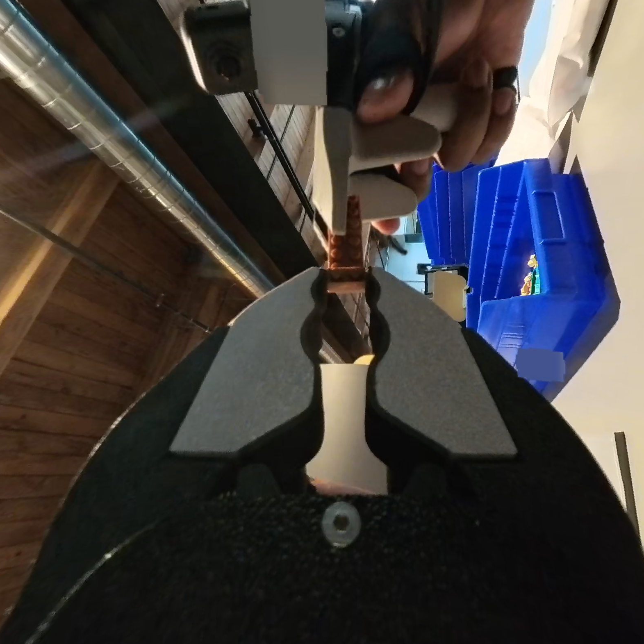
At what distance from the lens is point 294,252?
3.54 metres

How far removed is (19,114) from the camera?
2.03 m

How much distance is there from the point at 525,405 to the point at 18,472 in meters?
3.08

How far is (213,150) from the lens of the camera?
2438mm

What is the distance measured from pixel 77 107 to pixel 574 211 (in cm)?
211.7

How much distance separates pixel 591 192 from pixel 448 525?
1.294 feet

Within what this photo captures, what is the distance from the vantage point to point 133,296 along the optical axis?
290.4cm

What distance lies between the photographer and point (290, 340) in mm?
91

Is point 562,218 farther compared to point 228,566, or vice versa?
point 562,218

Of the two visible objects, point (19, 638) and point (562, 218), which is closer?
point (19, 638)

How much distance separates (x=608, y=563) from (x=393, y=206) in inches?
6.74

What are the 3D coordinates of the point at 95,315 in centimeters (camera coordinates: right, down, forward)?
(-168.2, -7.2, 262.3)

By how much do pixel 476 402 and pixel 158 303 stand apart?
2605 millimetres

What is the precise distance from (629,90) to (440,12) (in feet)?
0.71

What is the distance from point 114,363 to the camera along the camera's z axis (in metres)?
2.80

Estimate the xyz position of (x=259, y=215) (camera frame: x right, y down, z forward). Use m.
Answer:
(-0.562, -1.005, 3.035)

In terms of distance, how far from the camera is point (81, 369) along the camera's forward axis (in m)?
2.57

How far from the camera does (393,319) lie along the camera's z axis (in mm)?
95

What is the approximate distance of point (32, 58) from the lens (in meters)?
1.42

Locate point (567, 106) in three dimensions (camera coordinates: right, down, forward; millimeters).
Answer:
(274, -241, 330)
